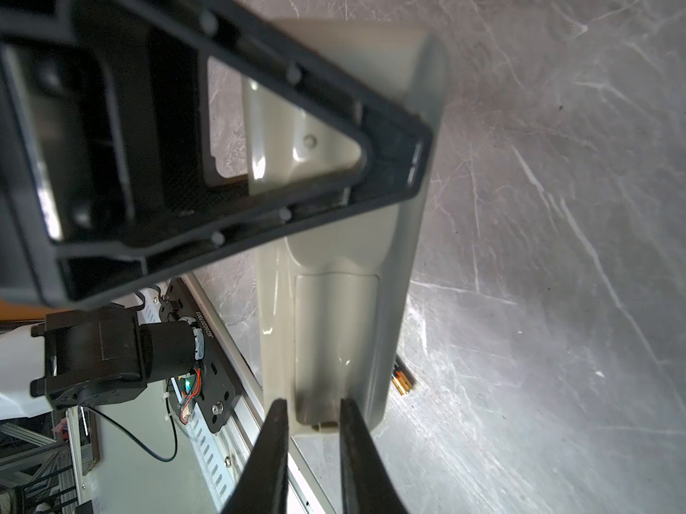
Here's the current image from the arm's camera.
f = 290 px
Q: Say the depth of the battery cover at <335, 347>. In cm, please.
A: 8.9 cm
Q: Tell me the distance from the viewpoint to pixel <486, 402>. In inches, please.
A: 7.3 in
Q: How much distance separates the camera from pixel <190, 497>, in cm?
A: 34.5 cm
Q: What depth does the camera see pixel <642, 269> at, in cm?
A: 15.5 cm
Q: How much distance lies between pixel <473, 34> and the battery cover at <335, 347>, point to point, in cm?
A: 22.7 cm
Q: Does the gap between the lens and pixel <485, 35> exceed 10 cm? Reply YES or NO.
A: YES
